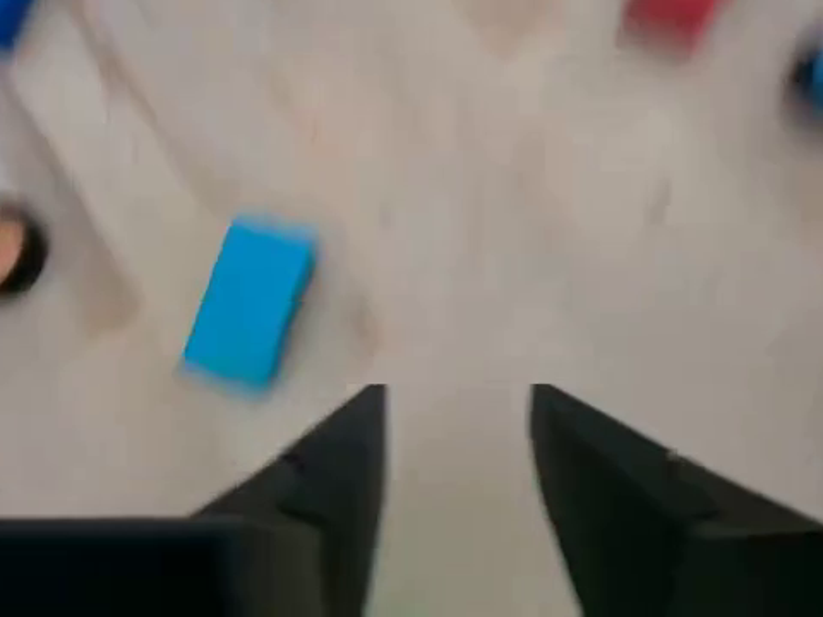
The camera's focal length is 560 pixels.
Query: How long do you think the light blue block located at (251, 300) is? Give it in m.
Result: about 0.066 meters
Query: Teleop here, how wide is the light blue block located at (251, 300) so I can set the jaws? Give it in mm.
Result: about 37 millimeters
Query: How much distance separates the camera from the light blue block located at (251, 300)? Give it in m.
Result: about 0.215 meters
